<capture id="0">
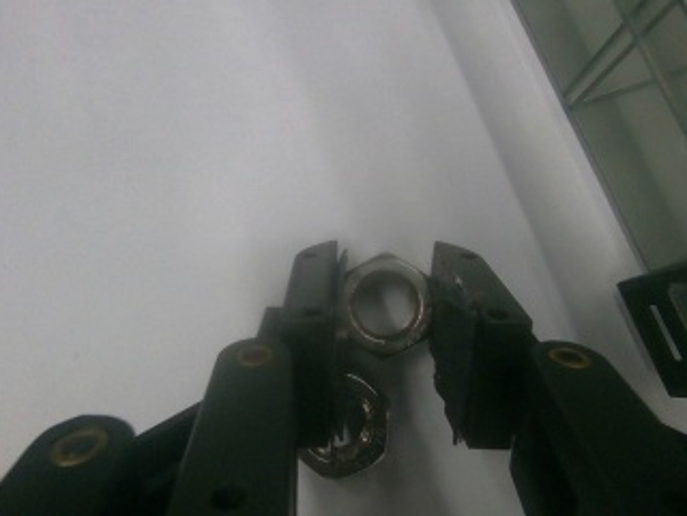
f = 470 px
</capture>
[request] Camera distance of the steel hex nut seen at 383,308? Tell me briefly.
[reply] I'd say 9.5 cm.
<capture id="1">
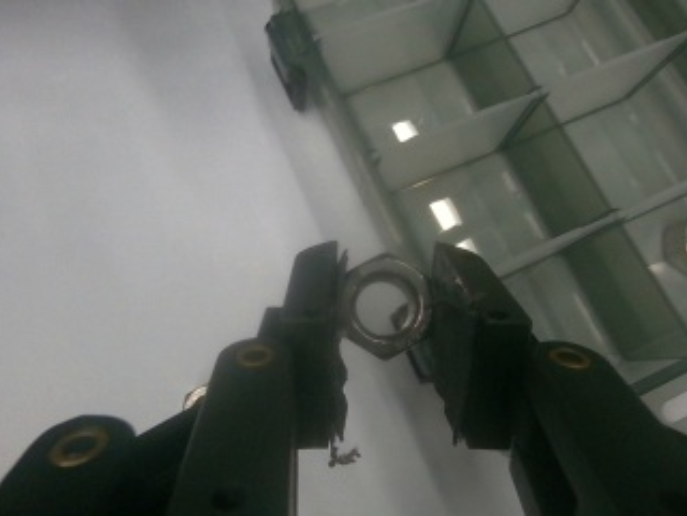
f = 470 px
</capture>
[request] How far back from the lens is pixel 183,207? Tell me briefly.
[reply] That's 18.7 cm.
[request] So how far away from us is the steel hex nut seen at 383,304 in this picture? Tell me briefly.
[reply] About 9.1 cm from the camera.
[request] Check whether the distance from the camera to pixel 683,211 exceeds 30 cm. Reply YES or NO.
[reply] NO.
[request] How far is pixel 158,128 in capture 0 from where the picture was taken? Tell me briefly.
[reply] I'd estimate 12.2 cm.
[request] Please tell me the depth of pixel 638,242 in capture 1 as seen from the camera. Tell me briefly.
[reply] 18.6 cm or so.
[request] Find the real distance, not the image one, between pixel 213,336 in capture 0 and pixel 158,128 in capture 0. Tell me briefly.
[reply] Around 5.7 cm.
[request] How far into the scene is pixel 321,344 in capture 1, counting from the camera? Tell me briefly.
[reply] Pixel 321,344 in capture 1 sits about 7.4 cm away.
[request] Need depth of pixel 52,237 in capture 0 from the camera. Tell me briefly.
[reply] The depth is 11.7 cm.
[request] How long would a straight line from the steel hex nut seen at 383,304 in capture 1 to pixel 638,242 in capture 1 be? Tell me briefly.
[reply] I'd say 14.6 cm.
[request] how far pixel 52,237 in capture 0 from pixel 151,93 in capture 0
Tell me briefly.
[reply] roughly 4.5 cm
